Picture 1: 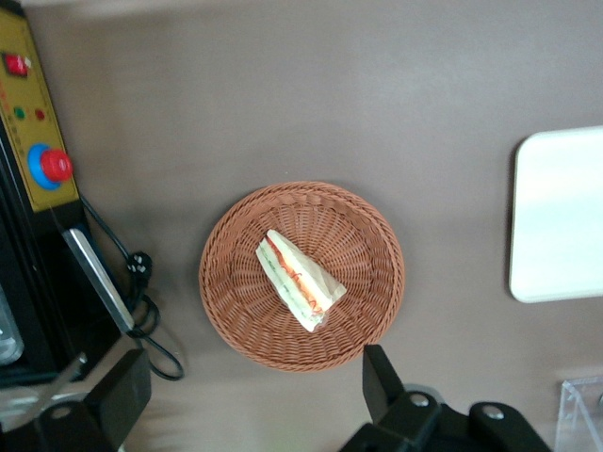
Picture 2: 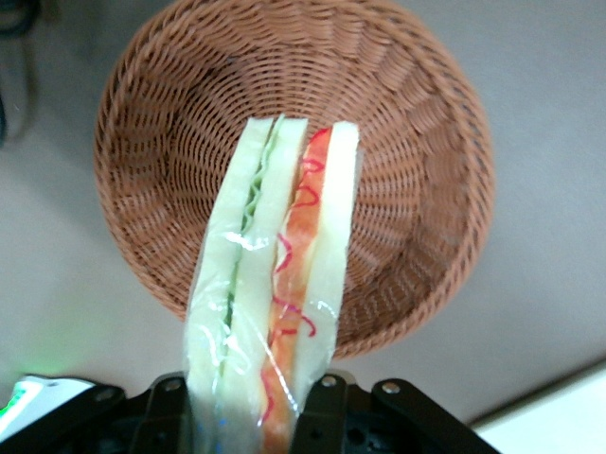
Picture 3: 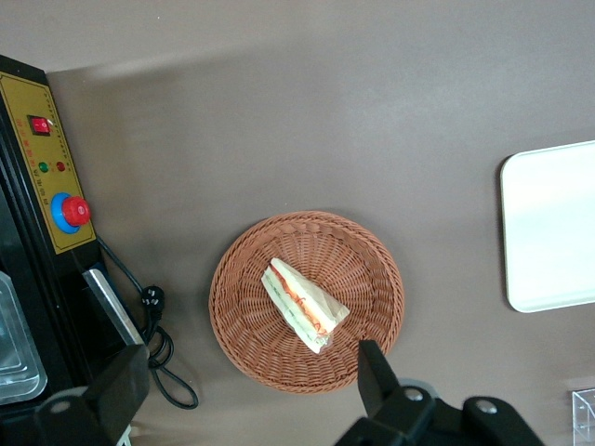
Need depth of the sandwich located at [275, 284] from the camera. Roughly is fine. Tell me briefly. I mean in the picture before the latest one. The estimated depth of the sandwich located at [275, 284] from the camera is 5 inches.
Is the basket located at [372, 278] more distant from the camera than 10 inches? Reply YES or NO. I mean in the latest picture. YES
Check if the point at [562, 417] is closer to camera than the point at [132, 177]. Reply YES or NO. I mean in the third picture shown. NO
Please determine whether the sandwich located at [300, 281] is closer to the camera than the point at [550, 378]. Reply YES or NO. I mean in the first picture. YES
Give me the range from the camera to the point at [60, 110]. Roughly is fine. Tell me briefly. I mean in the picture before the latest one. The distance from the camera to the point at [60, 110] is 13 inches.
